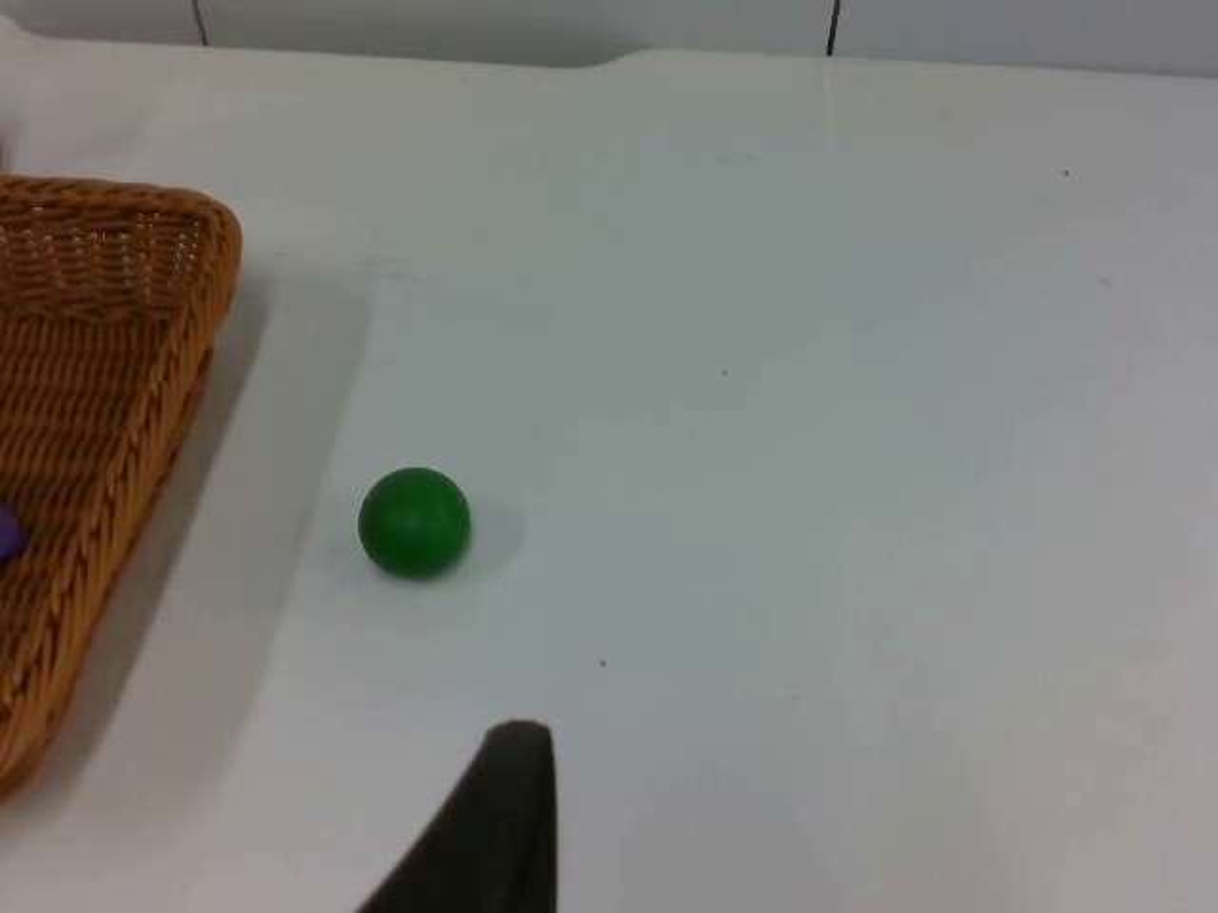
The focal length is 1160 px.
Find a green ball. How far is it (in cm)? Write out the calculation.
Position in the image: (417, 524)
Edges: (358, 524), (471, 524)
Apparent size = 471 - 358 = 113 px
Actual size ~ 4.4 cm
Depth = focal length * actual size / apparent size = 1160 * 4.4 / 113 = 45.2 cm
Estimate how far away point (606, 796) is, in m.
0.414
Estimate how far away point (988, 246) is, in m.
0.624
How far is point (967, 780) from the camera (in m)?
0.420
